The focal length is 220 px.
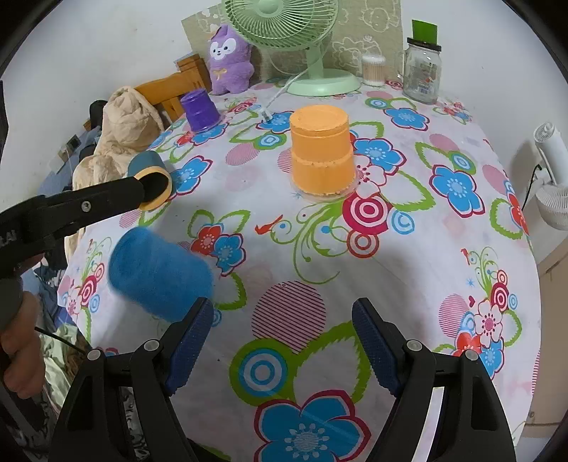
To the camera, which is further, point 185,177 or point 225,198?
point 185,177

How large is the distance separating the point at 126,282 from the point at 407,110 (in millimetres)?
459

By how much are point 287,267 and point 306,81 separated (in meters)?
0.416

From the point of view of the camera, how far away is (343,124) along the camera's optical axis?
0.508ft

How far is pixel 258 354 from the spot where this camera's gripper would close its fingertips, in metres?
0.058

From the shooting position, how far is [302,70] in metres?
0.449

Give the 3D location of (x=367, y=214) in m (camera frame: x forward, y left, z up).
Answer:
(0.198, -0.082, 0.028)

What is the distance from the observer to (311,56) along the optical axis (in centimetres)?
33.4

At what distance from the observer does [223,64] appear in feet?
1.301

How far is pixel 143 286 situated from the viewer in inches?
4.78

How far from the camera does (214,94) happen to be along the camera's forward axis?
49.7 centimetres

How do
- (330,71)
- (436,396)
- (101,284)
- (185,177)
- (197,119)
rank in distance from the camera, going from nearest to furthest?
(436,396) < (101,284) < (185,177) < (197,119) < (330,71)

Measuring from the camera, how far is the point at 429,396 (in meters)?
0.043

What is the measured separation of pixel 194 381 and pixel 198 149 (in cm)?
34.1

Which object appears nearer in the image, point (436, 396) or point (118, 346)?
point (436, 396)

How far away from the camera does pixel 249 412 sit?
128mm

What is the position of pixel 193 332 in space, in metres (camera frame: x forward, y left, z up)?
(0.086, 0.039, -0.039)

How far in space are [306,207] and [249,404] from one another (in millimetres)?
186

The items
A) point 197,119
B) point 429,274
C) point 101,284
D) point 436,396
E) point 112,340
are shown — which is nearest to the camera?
point 436,396

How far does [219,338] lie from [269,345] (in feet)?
0.141

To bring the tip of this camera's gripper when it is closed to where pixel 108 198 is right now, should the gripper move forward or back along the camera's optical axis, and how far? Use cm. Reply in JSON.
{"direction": "back", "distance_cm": 4.9}

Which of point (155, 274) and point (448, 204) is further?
point (448, 204)

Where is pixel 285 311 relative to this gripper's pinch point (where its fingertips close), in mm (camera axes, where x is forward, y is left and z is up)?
(38, -2, -17)

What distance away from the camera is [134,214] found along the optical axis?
10.98 inches

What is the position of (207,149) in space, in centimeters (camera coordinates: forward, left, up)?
(32.4, 12.4, 15.5)

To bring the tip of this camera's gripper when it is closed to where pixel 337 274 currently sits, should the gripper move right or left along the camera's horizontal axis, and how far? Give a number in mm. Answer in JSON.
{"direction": "right", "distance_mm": 44}

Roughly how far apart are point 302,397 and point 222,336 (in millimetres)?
82
